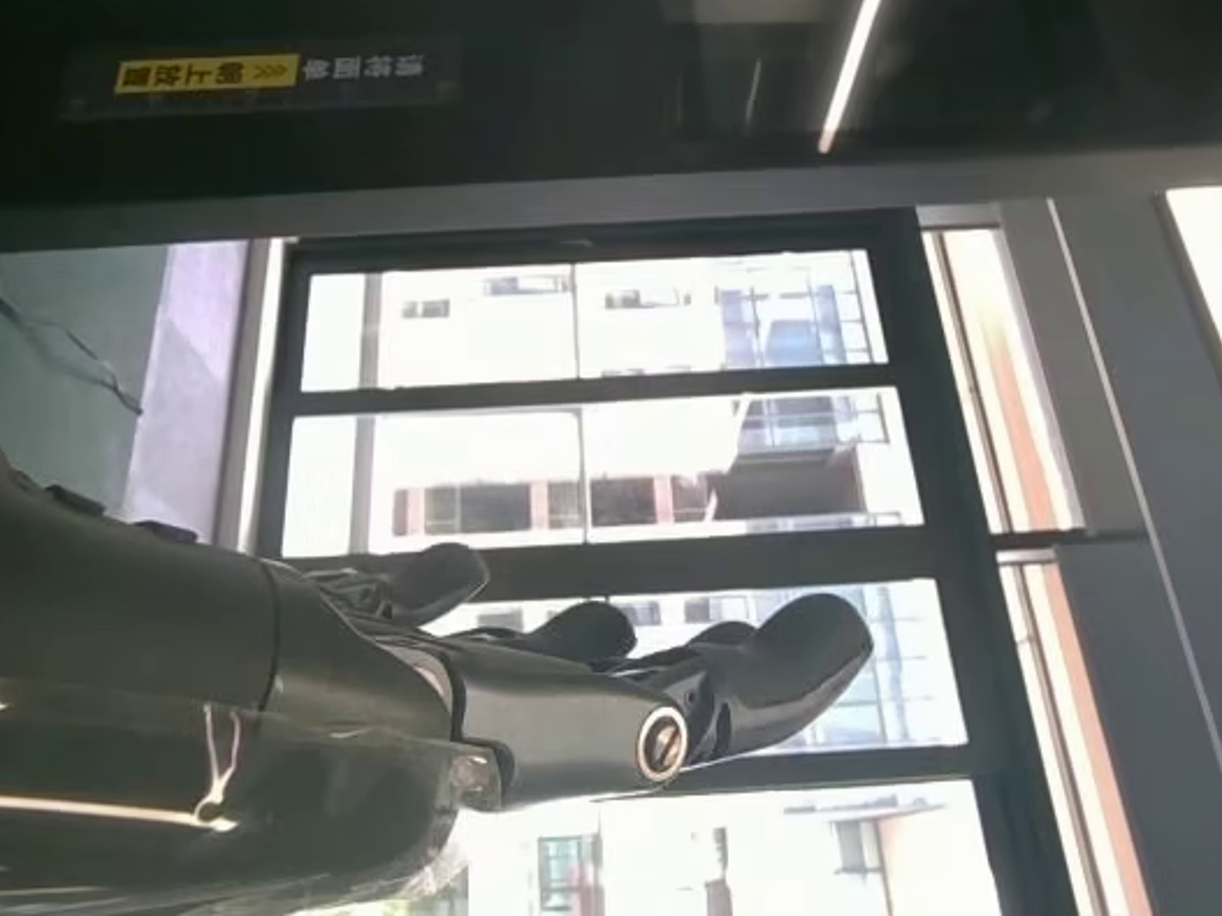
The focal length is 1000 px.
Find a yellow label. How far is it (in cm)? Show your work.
Pixel: (267, 70)
Edge pixels: (116, 78), (297, 70)
Apparent size = sqrt((297 - 116)^2 + (78 - 70)^2) = 181 px
Real size: about 8.5 cm
Depth = focal length * real size / apparent size = 1000 * 8.5 / 181 = 47.0 cm
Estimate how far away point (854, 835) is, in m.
2.25
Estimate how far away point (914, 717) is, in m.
2.36
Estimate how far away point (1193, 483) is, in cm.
234.5
